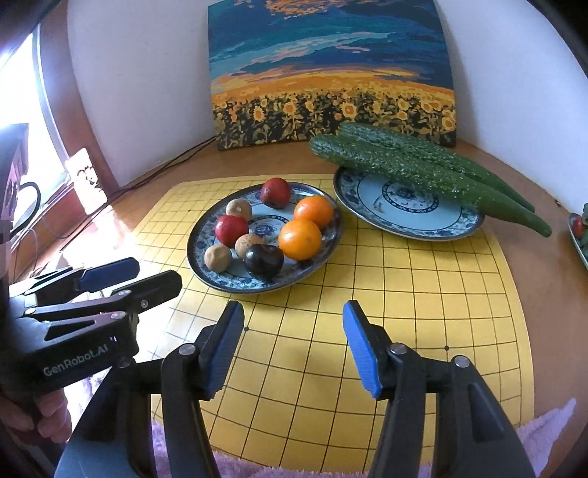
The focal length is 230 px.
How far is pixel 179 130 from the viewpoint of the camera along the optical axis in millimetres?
444

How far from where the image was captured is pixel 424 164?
0.183 meters

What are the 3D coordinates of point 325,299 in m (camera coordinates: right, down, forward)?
(0.022, 0.038, 0.160)

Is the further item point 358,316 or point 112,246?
point 112,246

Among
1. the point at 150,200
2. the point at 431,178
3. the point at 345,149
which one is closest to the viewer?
the point at 431,178

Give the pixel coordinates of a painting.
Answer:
(331, 74)

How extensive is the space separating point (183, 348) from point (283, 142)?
1.343 feet

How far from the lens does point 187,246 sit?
197 millimetres

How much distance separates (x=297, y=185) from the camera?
0.242 m

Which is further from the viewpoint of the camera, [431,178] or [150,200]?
[150,200]

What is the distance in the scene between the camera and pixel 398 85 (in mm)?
300

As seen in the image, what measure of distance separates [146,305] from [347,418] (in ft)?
0.426

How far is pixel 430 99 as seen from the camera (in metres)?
0.295

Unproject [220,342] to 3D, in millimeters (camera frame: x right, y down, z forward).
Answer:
(-29, 37, 80)

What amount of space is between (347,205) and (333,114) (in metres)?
0.259

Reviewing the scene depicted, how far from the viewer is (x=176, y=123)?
43.0 cm

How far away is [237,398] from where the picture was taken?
0.116 metres

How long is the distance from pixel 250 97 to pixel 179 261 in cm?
34.6
